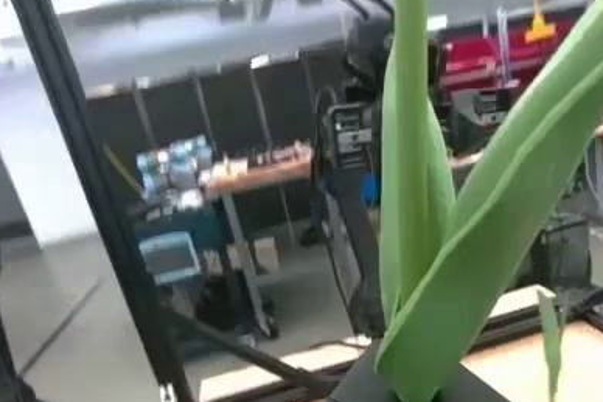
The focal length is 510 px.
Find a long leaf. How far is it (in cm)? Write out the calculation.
Location: (522, 173)
Edge pixels: (477, 166), (551, 210)
Apparent size = √((551 − 477)² + (210 − 166)²) = 86 px
Actual size ≈ 1.3 cm
Depth = focal length × actual size / apparent size = 510 × 1.3 / 86 = 7.7 cm
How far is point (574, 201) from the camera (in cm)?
411.6
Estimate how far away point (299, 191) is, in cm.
374.6
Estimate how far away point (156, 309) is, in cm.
74.7
